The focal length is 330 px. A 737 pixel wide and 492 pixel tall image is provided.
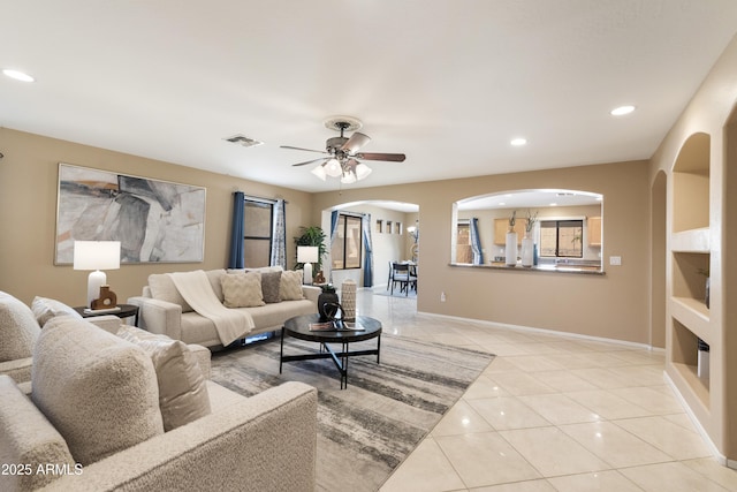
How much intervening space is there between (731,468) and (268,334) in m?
4.21

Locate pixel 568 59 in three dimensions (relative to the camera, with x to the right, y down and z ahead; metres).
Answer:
(1.27, -1.18, 2.11)

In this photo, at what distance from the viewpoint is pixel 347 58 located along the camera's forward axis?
2156 mm

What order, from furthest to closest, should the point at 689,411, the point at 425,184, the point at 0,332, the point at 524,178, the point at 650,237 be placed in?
the point at 425,184 → the point at 524,178 → the point at 650,237 → the point at 689,411 → the point at 0,332

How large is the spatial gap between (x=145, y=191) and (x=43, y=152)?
1085mm

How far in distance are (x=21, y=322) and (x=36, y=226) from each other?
286cm

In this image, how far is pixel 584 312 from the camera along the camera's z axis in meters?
4.63

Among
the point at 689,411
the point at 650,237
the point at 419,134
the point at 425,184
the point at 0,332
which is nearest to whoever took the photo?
the point at 0,332

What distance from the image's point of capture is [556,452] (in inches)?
80.1

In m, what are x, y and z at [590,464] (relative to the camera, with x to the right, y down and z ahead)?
(1.28, 1.26, 1.92)

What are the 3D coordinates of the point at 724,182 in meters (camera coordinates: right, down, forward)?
(2.11, -0.37, 1.97)

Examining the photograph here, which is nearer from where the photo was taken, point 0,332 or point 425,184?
point 0,332

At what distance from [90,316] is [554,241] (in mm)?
9853

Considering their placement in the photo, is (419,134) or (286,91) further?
(419,134)

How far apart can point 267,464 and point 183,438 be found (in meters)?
0.32

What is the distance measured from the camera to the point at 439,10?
5.61 feet

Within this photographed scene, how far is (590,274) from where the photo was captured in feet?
15.1

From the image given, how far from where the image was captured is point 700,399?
7.74 feet

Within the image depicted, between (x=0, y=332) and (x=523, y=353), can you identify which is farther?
(x=523, y=353)

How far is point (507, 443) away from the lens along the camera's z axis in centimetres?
213

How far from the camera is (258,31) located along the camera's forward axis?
1.92 metres

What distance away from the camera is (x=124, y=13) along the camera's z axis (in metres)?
1.79

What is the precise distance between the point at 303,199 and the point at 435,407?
5.61 m
